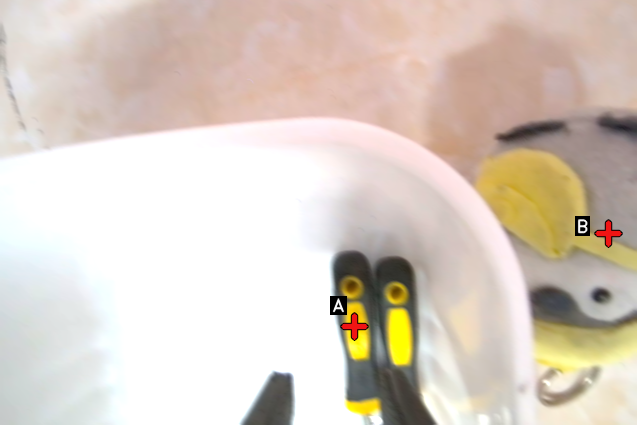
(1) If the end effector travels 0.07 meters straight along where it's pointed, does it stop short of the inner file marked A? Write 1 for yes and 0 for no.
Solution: 0
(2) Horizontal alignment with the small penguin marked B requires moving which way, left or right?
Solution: Right
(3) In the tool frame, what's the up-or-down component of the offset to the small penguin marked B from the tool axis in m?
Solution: 0.049 meters up
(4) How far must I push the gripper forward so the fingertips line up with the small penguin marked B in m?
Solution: 0.009 meters
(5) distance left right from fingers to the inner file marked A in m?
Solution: 0.008 meters right
